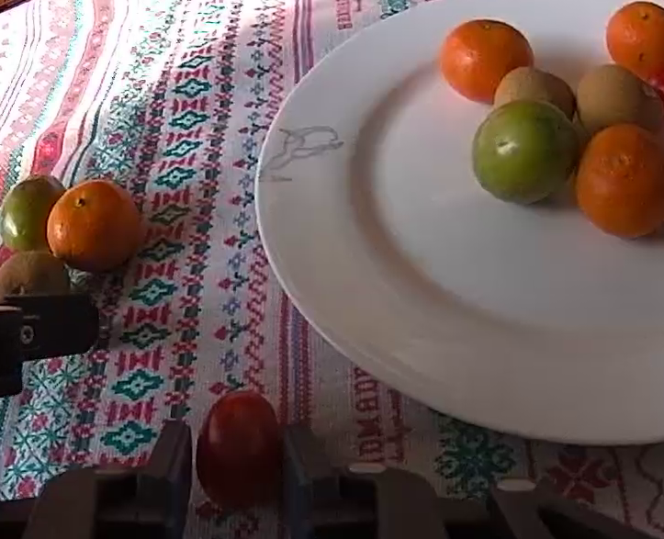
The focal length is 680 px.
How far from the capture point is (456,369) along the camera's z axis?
165 millimetres

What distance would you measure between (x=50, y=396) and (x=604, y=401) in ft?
0.523

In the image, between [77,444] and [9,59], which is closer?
[77,444]

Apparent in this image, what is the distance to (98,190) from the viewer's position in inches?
8.77

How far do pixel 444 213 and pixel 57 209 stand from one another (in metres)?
0.130

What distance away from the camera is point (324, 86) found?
0.818 feet

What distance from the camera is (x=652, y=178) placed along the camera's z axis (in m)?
0.172

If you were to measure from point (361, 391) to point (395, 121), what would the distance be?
108 millimetres

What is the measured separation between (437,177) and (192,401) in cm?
10.5

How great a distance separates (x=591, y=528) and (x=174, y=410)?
0.440 feet

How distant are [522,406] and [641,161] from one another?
76 mm

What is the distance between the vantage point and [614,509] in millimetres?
145

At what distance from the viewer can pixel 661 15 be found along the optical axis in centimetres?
21.6

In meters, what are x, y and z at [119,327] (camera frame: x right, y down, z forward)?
(-0.068, 0.019, 0.211)

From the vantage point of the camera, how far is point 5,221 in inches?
9.22

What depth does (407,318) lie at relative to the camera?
0.590 feet

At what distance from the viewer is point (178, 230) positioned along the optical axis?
235 mm

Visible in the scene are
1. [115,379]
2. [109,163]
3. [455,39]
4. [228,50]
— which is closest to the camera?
[115,379]

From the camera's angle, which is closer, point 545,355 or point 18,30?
point 545,355

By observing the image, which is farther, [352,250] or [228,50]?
[228,50]

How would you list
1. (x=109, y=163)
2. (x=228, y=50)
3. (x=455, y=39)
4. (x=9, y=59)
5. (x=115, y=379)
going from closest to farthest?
(x=115, y=379) → (x=455, y=39) → (x=109, y=163) → (x=228, y=50) → (x=9, y=59)

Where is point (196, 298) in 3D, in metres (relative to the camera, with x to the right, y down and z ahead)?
(-0.043, 0.009, 0.213)

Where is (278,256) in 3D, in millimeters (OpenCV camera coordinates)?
(-15, -4, 197)
